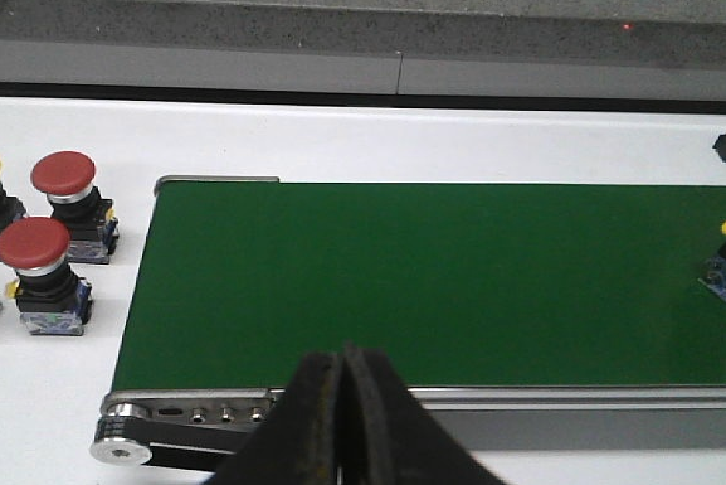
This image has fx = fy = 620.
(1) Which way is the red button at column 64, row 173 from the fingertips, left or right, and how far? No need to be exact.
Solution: Left 17 centimeters.
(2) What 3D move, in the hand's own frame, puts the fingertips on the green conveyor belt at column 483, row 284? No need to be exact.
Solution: Right 9 centimeters, down 7 centimeters and forward 23 centimeters.
